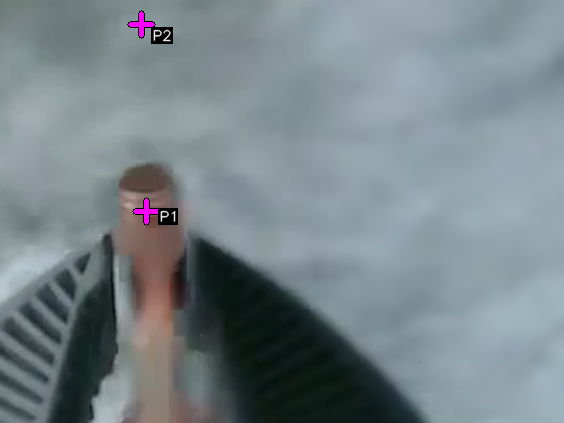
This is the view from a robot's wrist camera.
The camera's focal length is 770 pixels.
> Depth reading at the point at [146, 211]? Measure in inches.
About 4 inches
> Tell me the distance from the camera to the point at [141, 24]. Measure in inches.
About 5 inches
